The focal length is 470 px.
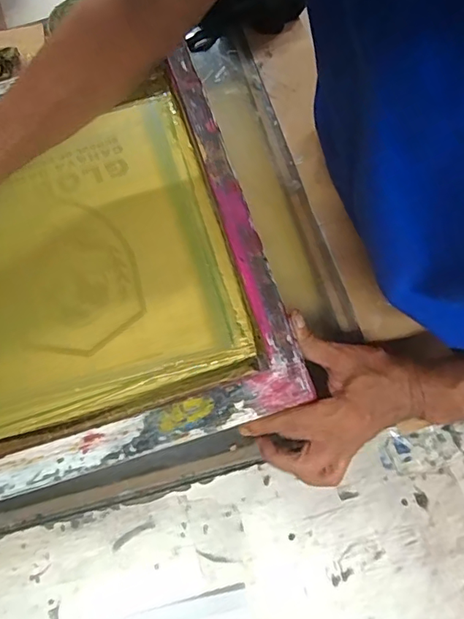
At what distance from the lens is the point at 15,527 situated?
0.469 meters

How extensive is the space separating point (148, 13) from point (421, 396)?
0.386 m

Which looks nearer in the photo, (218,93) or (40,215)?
(40,215)

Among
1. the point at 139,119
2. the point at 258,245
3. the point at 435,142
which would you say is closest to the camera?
the point at 435,142

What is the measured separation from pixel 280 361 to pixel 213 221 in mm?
149

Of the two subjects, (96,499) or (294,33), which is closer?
(96,499)

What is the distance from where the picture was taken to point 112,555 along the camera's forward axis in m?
0.473

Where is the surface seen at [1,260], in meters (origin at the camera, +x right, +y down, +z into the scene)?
(-0.244, -0.052, 0.471)

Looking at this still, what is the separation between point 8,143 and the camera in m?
0.351

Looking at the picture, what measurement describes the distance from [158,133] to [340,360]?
0.957 feet

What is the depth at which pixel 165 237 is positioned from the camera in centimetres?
48.1

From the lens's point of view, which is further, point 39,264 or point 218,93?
point 218,93

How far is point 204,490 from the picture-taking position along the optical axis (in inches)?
19.26

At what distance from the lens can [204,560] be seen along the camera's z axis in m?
0.479

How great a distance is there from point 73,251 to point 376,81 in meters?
0.336

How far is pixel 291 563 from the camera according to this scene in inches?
19.11

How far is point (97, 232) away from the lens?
478 millimetres

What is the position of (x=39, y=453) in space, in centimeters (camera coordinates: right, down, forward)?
(-16.7, 11.6, 42.4)

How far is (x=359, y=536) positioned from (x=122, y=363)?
24.9 cm

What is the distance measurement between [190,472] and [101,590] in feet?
0.388

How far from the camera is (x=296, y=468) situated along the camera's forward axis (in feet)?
1.515

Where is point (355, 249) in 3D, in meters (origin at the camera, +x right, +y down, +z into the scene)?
(0.125, -0.071, 0.524)

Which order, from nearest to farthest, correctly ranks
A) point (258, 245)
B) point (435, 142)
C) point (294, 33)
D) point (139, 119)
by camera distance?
1. point (435, 142)
2. point (258, 245)
3. point (139, 119)
4. point (294, 33)
